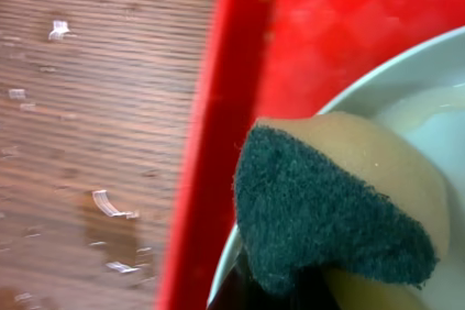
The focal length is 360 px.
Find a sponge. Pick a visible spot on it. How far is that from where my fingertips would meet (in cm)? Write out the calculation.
Where the fingertips would meet: pixel (273, 263), depth ≈ 9.5 cm
Sponge: pixel (340, 197), depth ≈ 7.6 cm
Forward = object depth − fingertip depth = 7.6 − 9.5 = -1.9 cm
Right of the fingertips ≈ 1.4 cm
Down from the fingertips ≈ -2.1 cm
Straight-line distance = √(forward² + right² + down²) = √((-1.9)² + 1.4² + (-2.1)²) = 3.2 cm
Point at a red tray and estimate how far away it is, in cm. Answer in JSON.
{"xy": [331, 2], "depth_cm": 11.5}
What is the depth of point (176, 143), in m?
0.121
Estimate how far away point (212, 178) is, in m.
0.107
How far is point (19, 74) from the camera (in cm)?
13.4
